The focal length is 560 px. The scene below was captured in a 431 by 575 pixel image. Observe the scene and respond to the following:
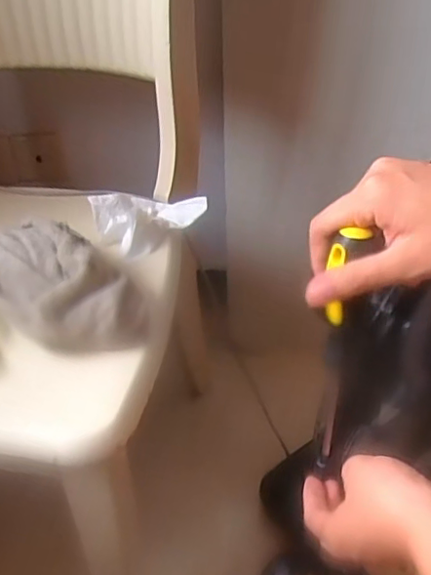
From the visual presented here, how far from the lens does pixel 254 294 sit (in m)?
1.084

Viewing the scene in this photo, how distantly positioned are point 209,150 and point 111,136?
0.178 m

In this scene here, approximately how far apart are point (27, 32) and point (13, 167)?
1.121 feet

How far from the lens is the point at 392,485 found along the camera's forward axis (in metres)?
0.330

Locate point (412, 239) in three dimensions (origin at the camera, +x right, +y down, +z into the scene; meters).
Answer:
(0.112, -0.027, 0.324)

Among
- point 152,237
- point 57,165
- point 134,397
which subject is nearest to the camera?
point 134,397

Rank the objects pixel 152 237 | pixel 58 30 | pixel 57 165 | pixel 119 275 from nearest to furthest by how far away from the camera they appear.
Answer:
pixel 119 275 < pixel 152 237 < pixel 58 30 < pixel 57 165

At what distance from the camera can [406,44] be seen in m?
0.851

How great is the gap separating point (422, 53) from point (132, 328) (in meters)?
0.657

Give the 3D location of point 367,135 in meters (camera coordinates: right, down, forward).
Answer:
(0.256, -0.256, 0.968)

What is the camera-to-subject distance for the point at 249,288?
3.534ft

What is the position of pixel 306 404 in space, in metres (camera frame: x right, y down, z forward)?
(0.148, 0.190, 0.912)

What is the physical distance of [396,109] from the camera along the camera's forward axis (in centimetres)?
93.5

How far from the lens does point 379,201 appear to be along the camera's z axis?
326 mm

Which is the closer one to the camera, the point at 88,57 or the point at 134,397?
the point at 134,397

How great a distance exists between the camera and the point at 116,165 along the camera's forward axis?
1027 millimetres

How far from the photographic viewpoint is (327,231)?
358 mm

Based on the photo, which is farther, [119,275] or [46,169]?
[46,169]

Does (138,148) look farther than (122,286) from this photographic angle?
Yes

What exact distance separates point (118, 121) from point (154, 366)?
1.958ft

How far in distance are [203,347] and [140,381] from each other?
0.539 metres

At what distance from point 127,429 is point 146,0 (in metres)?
0.487

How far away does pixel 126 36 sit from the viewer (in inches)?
26.41
